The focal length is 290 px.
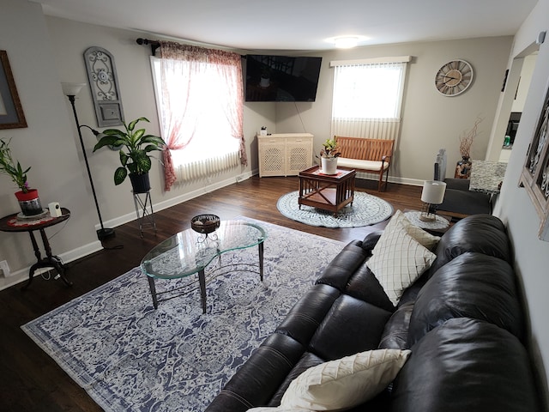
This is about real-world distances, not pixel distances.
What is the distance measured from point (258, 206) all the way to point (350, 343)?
324 cm

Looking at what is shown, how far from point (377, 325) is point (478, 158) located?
4535 millimetres

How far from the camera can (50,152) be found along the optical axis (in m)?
2.83

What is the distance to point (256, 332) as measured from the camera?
85.0 inches

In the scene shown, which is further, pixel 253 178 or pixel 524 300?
pixel 253 178

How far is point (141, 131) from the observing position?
3.43m

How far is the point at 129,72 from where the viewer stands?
3734mm

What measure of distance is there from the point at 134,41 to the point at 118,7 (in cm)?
119

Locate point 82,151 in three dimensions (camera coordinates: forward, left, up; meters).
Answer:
(3.41, 2.27, 0.64)

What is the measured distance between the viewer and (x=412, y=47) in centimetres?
487

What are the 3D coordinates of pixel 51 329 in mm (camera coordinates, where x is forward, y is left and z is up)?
(2191, 1696, -934)

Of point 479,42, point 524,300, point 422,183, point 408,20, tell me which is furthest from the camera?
point 422,183

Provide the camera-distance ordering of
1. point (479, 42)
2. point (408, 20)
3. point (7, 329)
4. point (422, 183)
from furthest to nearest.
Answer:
point (422, 183)
point (479, 42)
point (408, 20)
point (7, 329)

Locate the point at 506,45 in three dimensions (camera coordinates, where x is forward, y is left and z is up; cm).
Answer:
(425, -342, 237)

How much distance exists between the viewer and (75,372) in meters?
1.86

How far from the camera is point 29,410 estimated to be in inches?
64.7

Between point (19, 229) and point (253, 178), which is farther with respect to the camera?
point (253, 178)

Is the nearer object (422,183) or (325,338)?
(325,338)

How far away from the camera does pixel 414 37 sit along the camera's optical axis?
4.28 metres

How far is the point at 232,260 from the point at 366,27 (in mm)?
3234

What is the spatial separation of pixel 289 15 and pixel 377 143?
3.24 metres

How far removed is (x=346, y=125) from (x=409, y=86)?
4.21 feet

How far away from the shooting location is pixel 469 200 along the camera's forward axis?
314 centimetres
